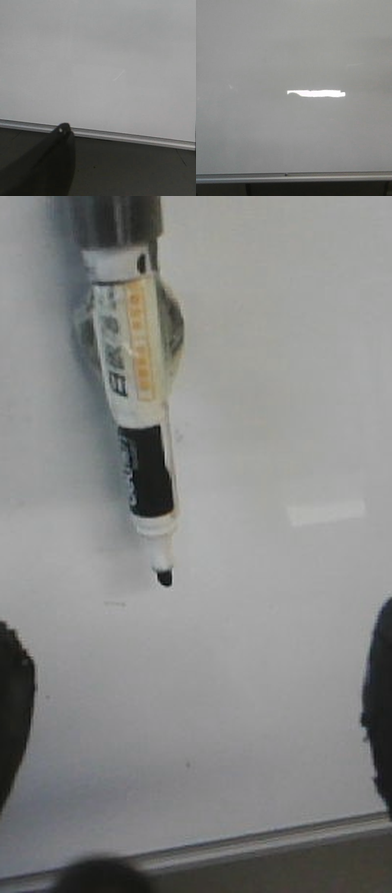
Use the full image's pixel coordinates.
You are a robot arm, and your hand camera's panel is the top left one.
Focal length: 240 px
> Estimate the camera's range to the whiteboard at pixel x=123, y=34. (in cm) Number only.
32.2
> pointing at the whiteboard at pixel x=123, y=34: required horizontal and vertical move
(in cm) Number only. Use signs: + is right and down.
(-1.5, -0.5)
